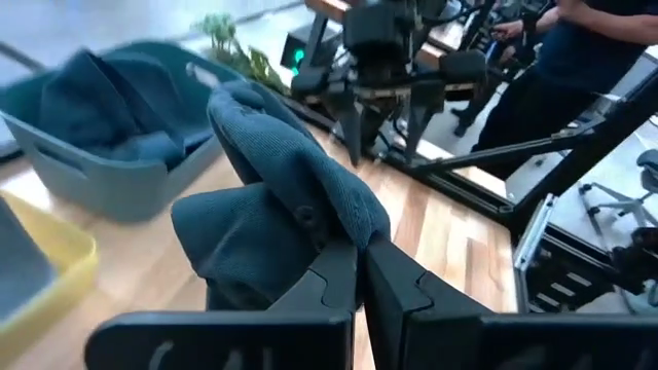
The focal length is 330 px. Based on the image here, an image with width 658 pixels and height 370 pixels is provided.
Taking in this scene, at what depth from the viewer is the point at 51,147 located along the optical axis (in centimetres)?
32.7

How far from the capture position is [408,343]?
0.197 ft

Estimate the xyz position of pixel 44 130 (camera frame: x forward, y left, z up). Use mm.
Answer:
(379, 329, 67)

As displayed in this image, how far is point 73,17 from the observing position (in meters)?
2.250

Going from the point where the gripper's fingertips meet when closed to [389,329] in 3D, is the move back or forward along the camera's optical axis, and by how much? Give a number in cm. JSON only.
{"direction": "back", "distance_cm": 3.8}

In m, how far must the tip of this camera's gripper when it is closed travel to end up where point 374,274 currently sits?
0.029

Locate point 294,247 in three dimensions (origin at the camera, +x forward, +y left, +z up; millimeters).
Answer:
(113, 12, -20)

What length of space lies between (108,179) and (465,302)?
15.19 inches

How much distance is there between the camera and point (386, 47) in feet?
0.955

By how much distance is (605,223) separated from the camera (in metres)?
2.755

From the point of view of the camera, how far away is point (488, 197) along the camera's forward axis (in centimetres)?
71.2

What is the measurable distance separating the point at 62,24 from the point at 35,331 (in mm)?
2666

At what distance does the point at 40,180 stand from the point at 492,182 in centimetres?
82.9

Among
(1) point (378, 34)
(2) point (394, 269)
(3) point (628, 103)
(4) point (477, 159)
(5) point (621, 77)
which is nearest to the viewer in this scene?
(2) point (394, 269)

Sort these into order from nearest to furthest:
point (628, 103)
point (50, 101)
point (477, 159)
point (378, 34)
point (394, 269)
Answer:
point (394, 269) < point (378, 34) < point (50, 101) < point (628, 103) < point (477, 159)

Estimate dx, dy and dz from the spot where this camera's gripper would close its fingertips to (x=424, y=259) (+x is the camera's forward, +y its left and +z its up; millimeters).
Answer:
(438, -143, -99)

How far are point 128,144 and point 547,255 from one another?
2.555 ft

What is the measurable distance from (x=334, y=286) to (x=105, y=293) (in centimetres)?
38.4

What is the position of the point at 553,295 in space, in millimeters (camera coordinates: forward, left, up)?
(728, -490, -237)

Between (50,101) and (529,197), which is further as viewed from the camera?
(529,197)

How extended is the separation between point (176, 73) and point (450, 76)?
0.443 m

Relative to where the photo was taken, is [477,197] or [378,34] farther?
[477,197]

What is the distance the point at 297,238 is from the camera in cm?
11.2

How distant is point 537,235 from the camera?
2.040 ft

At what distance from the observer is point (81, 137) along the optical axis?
1.362 feet

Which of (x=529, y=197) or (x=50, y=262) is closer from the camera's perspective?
(x=50, y=262)

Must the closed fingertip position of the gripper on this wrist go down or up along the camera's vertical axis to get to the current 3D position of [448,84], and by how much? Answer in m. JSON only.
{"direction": "up", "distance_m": 0.117}
